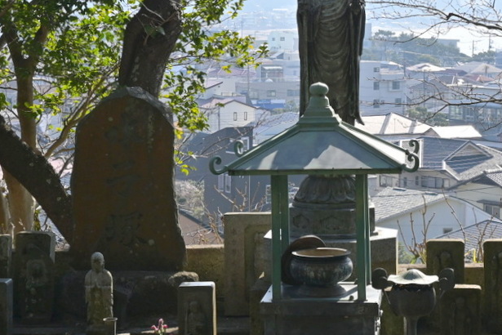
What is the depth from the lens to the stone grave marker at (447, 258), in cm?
762.9
